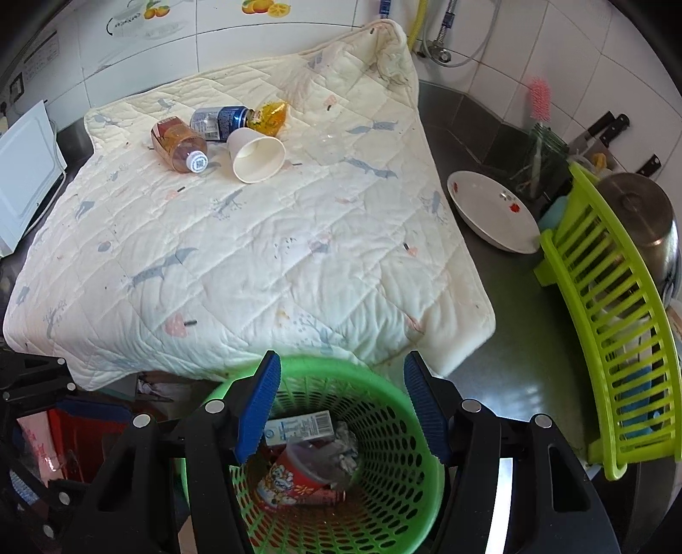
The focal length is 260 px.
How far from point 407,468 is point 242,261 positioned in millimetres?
311

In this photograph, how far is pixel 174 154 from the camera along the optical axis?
0.291 meters

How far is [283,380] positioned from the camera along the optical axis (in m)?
0.267

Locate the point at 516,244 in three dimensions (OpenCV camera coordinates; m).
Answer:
(0.274, -0.071, 0.339)

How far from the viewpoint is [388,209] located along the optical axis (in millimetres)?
331

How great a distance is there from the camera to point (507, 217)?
382mm

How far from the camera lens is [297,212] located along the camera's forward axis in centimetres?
31.0

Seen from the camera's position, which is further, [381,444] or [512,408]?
[381,444]

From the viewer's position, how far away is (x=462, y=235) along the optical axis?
34.2 centimetres

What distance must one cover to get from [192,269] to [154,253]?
0.217 ft

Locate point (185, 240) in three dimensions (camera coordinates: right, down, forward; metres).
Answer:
(-0.185, -0.060, 0.271)

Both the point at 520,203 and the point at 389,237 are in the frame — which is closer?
the point at 389,237

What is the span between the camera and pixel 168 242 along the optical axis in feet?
0.874

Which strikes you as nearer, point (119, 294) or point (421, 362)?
point (421, 362)

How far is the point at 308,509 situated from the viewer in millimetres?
310

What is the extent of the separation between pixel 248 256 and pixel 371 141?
0.296m

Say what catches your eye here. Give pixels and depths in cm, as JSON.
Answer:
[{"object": "counter", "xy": [524, 362], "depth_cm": 25.4}, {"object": "white shallow dish", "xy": [495, 213], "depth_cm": 38.2}, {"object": "white cap", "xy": [197, 163], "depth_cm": 30.2}, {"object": "cream quilted mat", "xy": [256, 256], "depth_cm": 27.0}, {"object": "small white carton", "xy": [299, 424], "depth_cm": 35.7}, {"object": "blue-labelled bottle", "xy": [220, 122], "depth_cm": 34.8}]

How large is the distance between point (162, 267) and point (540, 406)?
1.559ft
